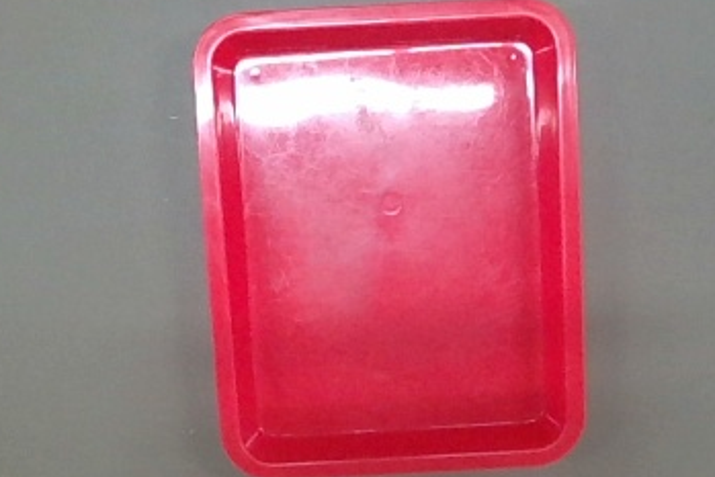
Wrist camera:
(1) For my lab report, what is the width of the tray located at [392, 156]?
Solution: 25.9 cm
(2) How far does the camera sit from the tray located at [392, 156]?
Solution: 57.7 cm
